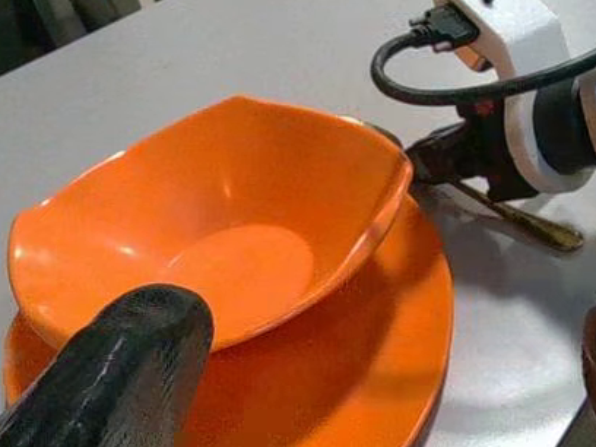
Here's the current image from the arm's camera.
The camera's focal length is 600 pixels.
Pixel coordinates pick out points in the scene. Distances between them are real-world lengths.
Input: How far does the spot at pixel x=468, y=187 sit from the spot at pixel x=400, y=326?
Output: 4.3 inches
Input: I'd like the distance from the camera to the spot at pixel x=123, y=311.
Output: 3.3 inches
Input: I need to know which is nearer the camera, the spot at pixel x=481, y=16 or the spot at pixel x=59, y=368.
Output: the spot at pixel x=59, y=368
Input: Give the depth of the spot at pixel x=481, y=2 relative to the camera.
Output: 10.2 inches
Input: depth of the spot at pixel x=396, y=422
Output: 8.7 inches
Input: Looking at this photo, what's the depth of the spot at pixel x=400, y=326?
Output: 10.0 inches
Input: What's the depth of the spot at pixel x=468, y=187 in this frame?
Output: 12.8 inches
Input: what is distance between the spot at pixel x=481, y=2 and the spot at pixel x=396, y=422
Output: 7.1 inches
